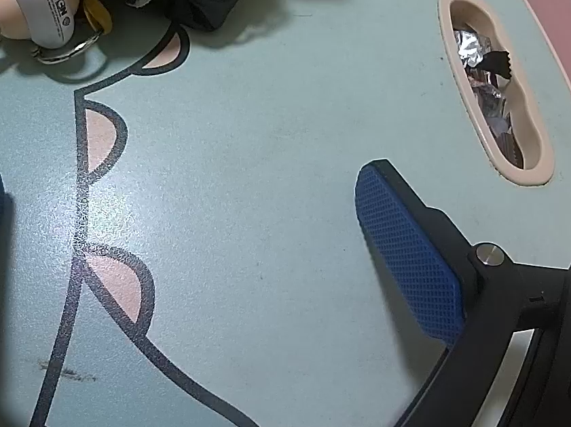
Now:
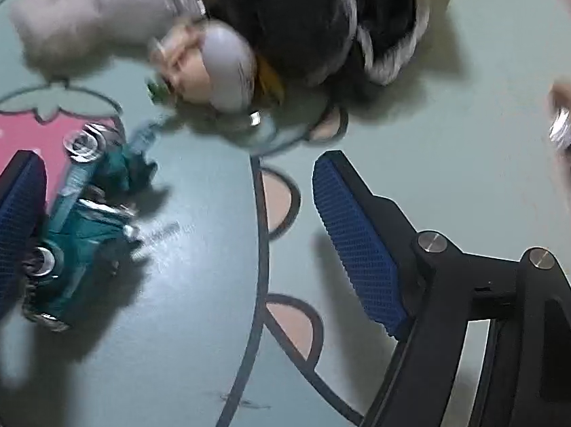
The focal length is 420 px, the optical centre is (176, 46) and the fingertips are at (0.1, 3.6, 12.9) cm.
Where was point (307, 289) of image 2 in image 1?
[132, 237]
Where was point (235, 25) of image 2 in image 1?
out of view
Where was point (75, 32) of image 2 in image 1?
out of view
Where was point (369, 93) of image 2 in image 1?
[210, 14]
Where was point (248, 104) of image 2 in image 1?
[69, 34]
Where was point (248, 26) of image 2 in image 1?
out of view
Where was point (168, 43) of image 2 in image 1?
out of view
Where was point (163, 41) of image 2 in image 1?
out of view
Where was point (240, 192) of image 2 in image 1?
[59, 131]
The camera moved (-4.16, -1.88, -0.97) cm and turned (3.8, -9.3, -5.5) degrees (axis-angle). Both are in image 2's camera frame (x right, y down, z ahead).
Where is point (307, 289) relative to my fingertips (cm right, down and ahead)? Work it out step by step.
In image 1: (132, 237)
Lens distortion: too large to triangulate
Estimated depth ≈ 11.2 cm
Right of the camera ≈ 4.1 cm
Down from the camera ≈ 7.7 cm
Offset = (right, down, depth) - fingertips = (4.1, 7.7, 11.2) - (0.1, 3.6, 12.9) = (4.0, 4.1, -1.7) cm
Would closing now pinch that exact spot? no
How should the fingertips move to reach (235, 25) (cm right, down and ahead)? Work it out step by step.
In image 1: out of view, so can't triangulate
Estimated depth ≈ 15.7 cm
Right of the camera = (x - centre x) * depth / focal length = (235 - 176) * 15.7 / 420 = 2.2 cm
Down from the camera = (y - centre y) * depth / focal length = (25 - 46) * 15.7 / 420 = -0.8 cm
Offset = (right, down, depth) - fingertips = (2.2, -0.8, 15.7) - (0.1, 3.6, 12.9) = (2.1, -4.4, 2.8) cm
Would closing now pinch that exact spot? no
